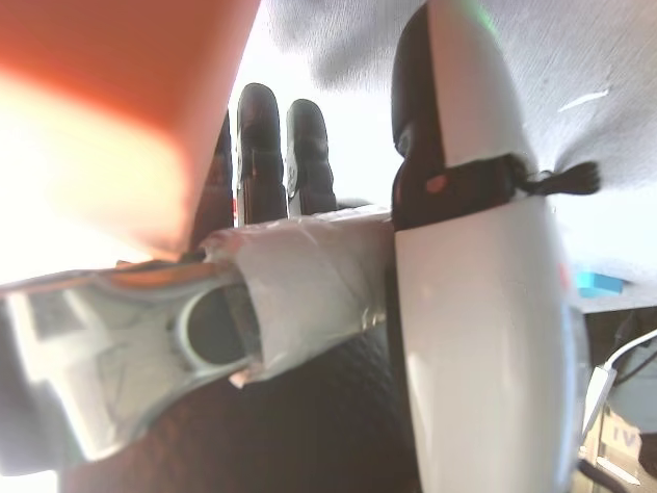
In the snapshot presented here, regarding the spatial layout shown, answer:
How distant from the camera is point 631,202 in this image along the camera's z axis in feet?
0.618

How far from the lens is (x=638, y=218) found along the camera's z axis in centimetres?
20.3

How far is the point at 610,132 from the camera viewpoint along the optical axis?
0.464 feet

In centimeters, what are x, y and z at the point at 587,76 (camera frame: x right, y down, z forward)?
(9.5, -6.3, 11.8)

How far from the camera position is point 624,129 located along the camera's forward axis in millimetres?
137

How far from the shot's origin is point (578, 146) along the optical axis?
0.509 feet

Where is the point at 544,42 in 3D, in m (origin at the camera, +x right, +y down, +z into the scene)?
(0.074, -0.070, 0.112)

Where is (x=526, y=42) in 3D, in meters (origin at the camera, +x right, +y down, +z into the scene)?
(0.069, -0.071, 0.113)

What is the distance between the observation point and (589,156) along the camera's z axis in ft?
0.527

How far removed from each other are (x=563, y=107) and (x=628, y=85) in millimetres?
22

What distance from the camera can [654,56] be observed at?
0.104 meters

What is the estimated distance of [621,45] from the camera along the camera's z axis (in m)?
0.104

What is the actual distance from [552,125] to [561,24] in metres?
0.054

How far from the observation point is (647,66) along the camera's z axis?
4.24 inches
